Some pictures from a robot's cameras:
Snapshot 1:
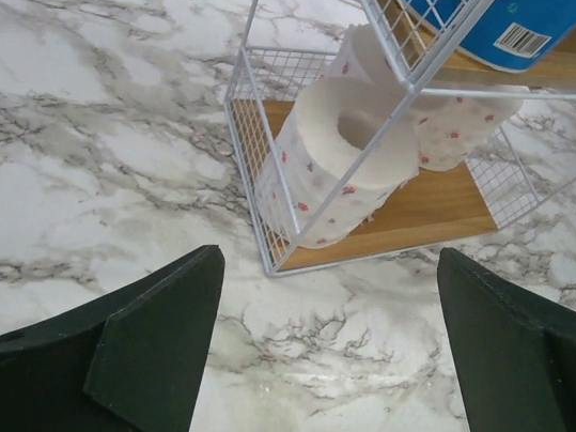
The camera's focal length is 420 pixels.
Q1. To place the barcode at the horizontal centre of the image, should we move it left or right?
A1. Left

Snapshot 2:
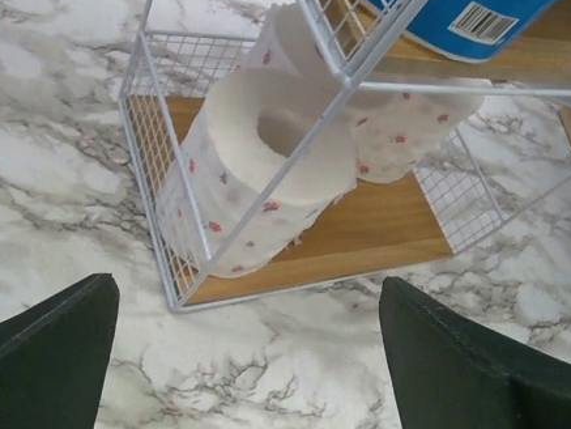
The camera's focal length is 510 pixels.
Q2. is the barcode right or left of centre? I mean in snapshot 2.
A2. Right

